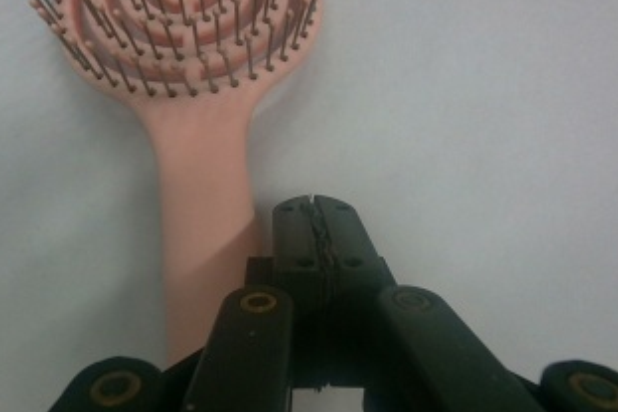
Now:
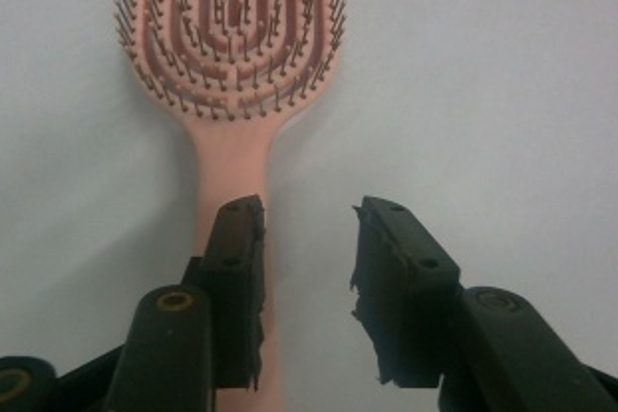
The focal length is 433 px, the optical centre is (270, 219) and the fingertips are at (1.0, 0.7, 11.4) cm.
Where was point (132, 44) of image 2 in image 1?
[59, 18]
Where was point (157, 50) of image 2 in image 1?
[91, 20]
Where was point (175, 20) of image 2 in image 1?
out of view
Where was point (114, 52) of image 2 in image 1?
[34, 34]
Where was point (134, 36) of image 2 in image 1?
[61, 8]
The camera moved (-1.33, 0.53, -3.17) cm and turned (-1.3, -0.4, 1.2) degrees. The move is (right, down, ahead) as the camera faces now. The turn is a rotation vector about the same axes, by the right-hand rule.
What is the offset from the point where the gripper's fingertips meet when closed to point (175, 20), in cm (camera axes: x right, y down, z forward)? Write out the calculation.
Match in image 1: out of view, so can't triangulate
Depth by eye ≈ 13.7 cm
Right of the camera = (x - centre x) × depth / focal length = (175 - 270) × 13.7 / 433 = -3.0 cm
Down from the camera = (y - centre y) × depth / focal length = (20 - 219) × 13.7 / 433 = -6.3 cm
From the fingertips = (right, down, depth) - fingertips = (-3.0, -6.3, 13.7) - (1.0, 0.7, 11.4) = (-4.0, -7.0, 2.3) cm
Between the fingers? no
